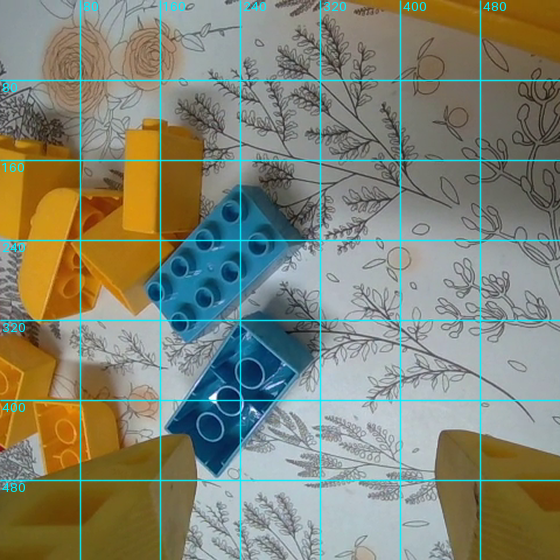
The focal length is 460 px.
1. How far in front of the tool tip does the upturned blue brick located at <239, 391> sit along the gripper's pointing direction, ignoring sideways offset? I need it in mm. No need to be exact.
77
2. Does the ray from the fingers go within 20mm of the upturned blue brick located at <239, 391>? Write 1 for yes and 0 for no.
0
